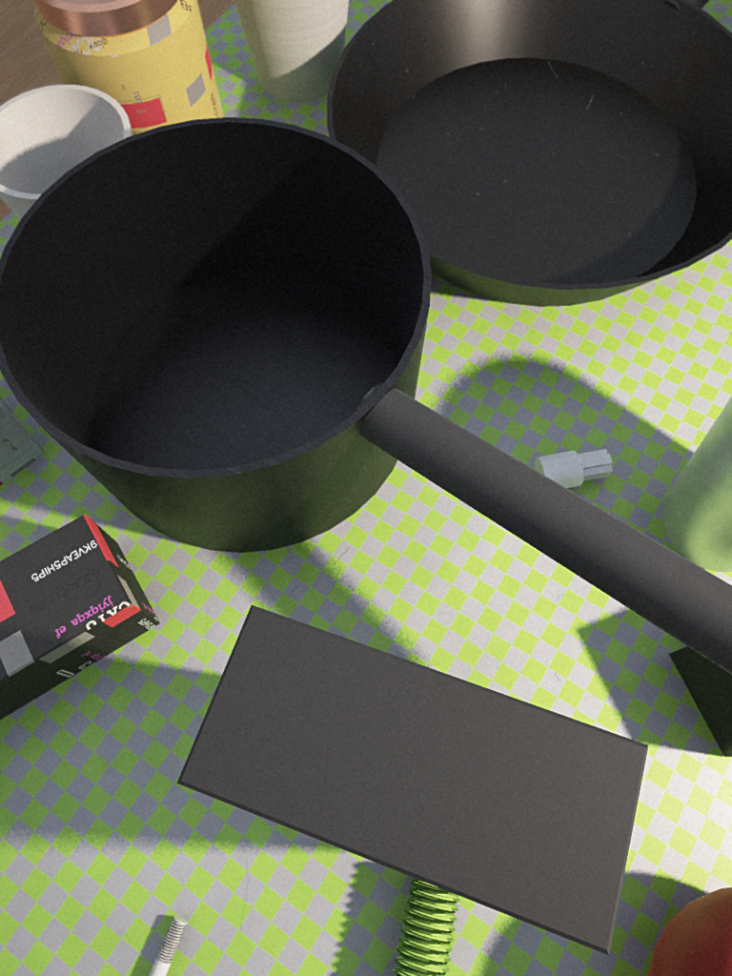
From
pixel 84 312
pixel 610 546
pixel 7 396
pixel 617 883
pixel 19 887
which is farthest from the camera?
pixel 7 396

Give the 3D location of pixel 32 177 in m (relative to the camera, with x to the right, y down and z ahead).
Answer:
(-0.169, -0.157, 0.354)

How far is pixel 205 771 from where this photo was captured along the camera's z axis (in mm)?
137

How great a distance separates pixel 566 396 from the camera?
0.357 metres

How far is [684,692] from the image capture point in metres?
0.301

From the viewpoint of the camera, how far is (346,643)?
146 millimetres

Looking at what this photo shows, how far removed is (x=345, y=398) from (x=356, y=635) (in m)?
0.118

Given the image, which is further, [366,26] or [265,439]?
[366,26]

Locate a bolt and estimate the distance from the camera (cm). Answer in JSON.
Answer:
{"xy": [169, 947], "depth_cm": 26.1}

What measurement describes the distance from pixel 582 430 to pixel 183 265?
224 mm

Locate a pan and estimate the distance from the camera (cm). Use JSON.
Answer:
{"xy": [547, 138], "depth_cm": 41.8}

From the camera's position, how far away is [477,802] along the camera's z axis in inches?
5.30

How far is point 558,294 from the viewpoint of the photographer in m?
0.341

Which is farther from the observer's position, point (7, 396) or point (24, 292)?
point (7, 396)

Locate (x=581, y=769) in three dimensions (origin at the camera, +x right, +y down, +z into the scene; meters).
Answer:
(0.042, 0.055, 0.137)

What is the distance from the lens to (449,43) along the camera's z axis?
0.432 m

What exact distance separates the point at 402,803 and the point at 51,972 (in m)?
0.219

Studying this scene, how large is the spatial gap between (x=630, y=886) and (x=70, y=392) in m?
0.318

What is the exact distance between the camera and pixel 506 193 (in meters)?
0.402
